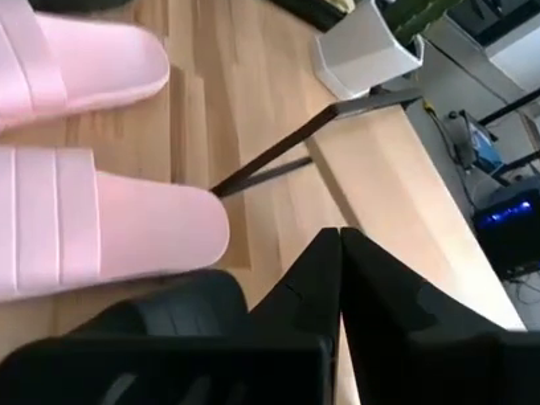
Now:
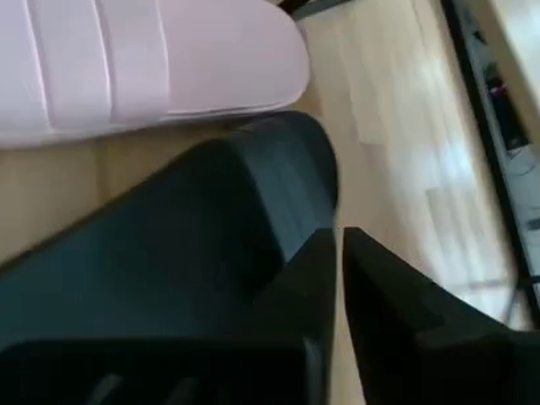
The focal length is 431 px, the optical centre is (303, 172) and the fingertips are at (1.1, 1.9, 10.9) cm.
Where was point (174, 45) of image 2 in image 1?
[111, 234]
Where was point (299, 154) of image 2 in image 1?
[200, 307]
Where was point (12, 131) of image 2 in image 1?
out of view
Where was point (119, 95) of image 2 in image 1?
[64, 270]
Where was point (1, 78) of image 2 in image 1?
out of view
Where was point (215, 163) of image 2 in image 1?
[121, 322]
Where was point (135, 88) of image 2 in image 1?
[76, 265]
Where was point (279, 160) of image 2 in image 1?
[179, 314]
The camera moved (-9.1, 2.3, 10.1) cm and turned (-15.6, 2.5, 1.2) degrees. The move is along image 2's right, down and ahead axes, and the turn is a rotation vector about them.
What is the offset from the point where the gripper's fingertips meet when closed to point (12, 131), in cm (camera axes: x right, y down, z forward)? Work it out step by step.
Same point in image 1: out of view, so can't triangulate
Depth: about 16.3 cm
Right of the camera: about -11.2 cm
Down from the camera: about -1.5 cm
From the fingertips = (right, down, depth) - fingertips = (-11.2, -1.5, 16.3) - (1.1, 1.9, 10.9) = (-12.3, -3.4, 5.4) cm
If I closed now, would that point be between the fingertips? no
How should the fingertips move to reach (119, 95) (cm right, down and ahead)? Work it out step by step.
Same point in image 1: (64, 270)
Lens distortion: small
Corrected for the turn = (64, 270) rotated by (15.6, -2.5, -1.2) degrees = (46, 157)
Parallax in x = 46 - 119 = -73 px
Pixels from centre = 46 - 303 = -257 px
Depth = (focal length * move right - pixels from centre * move ahead) / parallax = (431 * (-9.1) - (-257) * 10.1) / (-73) = (-3922.1 - (-2595.7)) / (-73) = -1326.4 / (-73) = 18.2 cm
Right of the camera = (x - centre x) * depth / focal length = (119 - 303) * 18.2 / 431 = -7.8 cm
Down from the camera = (y - centre y) * depth / focal length = (95 - 172) * 18.2 / 431 = -3.3 cm
From the fingertips = (right, down, depth) - fingertips = (-7.8, -3.3, 18.2) - (1.1, 1.9, 10.9) = (-8.9, -5.2, 7.3) cm
If I closed now, would that point be between the fingertips? no
